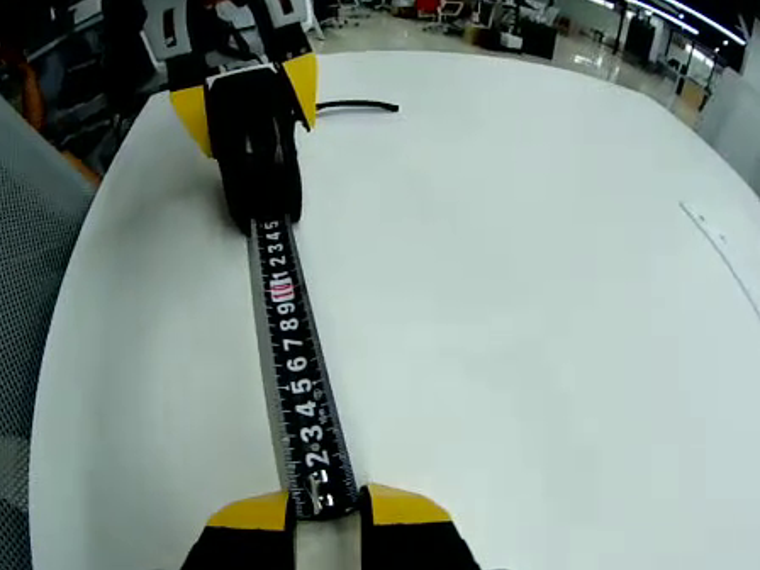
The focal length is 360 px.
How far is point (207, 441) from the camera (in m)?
0.14
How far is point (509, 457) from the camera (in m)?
0.13
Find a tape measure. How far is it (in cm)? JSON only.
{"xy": [323, 491], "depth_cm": 11.3}
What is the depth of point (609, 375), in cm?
14.5
